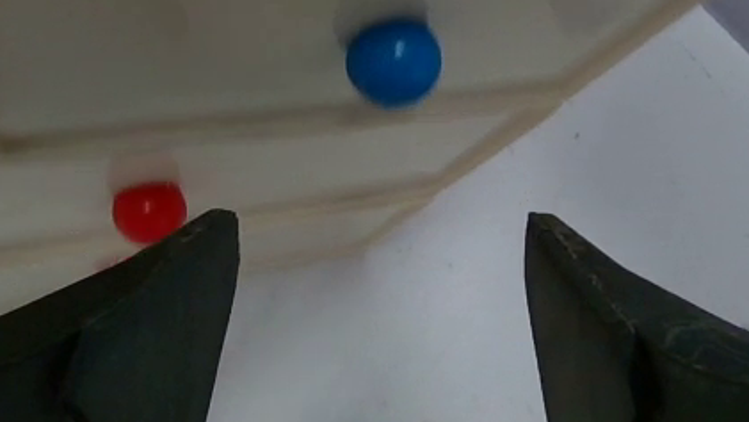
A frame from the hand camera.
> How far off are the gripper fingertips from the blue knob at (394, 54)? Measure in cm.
Close to 4.2 centimeters.
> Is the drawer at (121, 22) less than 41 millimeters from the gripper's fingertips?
no
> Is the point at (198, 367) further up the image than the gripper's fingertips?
No.
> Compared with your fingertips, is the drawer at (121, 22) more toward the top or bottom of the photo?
The drawer at (121, 22) is closer to the top edge than the fingertips.
